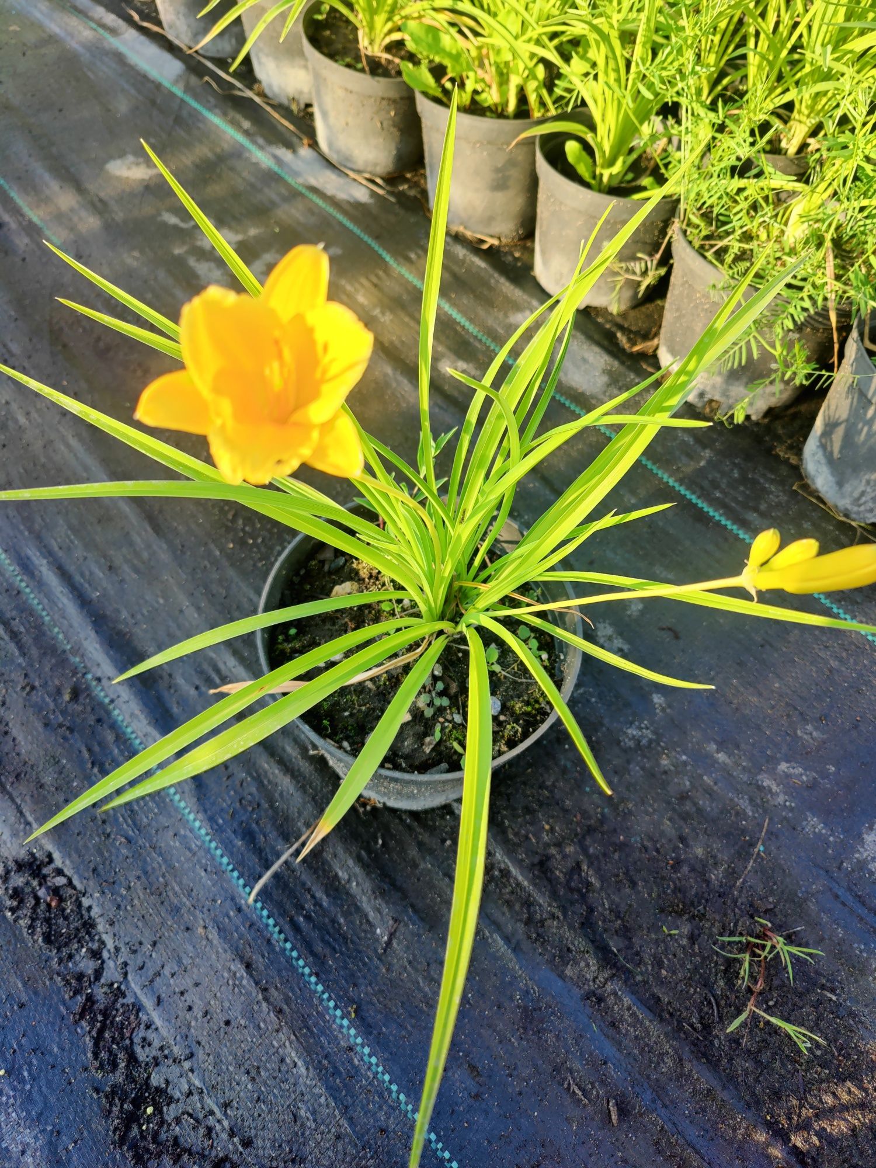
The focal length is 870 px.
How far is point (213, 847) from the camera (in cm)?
60.6
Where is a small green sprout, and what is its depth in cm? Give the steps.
Location: (757, 975)
Edge pixels: (754, 917), (803, 1053)
Apparent span = √((803 - 754)² + (1053 - 917)²) = 145 px
Real span ≈ 9.5 cm
Distance from the camera = focal length · real span / apparent span = 870 · 9.5 / 145 = 57.0 cm
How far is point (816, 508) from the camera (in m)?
0.740
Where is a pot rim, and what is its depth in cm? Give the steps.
Location: (386, 770)
Edge pixels: (256, 632), (541, 734)
Apparent span = √((541 - 256)² + (734 - 632)²) = 303 px
Real span ≈ 18.4 cm
Distance from the camera = focal length · real span / apparent span = 870 · 18.4 / 303 = 52.8 cm
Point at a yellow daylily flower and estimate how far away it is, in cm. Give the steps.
Location: (267, 376)
Edge pixels: (214, 460), (326, 254)
Apparent span = √((326 - 214)² + (460 - 254)²) = 234 px
Real span ≈ 8.0 cm
Distance from the camera = focal length · real span / apparent span = 870 · 8.0 / 234 = 29.7 cm
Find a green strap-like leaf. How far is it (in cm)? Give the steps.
Location: (434, 289)
Edge pixels: (431, 486), (455, 93)
Apparent span = √((455 - 431)² + (486 - 93)²) = 394 px
Real span ≈ 21.6 cm
Distance from the camera = focal length · real span / apparent span = 870 · 21.6 / 394 = 47.7 cm
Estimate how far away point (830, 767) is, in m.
0.630
